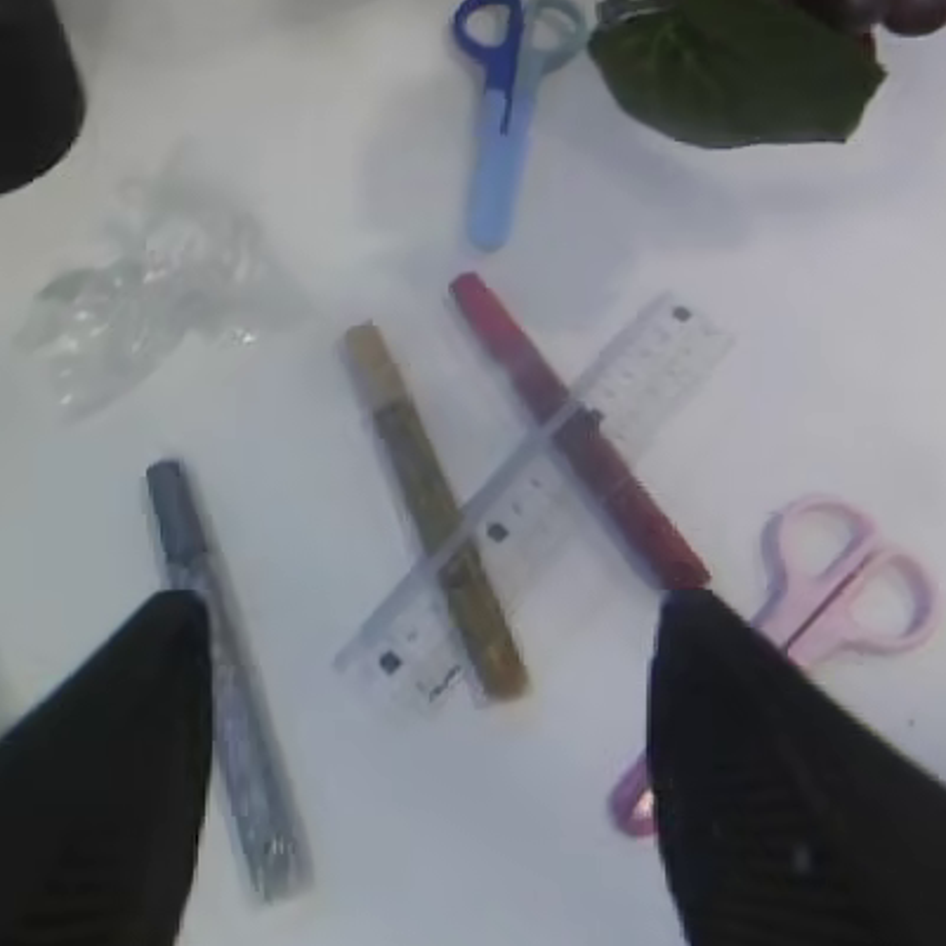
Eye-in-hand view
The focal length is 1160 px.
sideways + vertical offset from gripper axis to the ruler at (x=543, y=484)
To center the ruler at (x=543, y=484) on the tool axis, the gripper moves 38 millimetres to the right and 94 millimetres down.
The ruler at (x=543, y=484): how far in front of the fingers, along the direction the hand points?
Close to 227 millimetres.
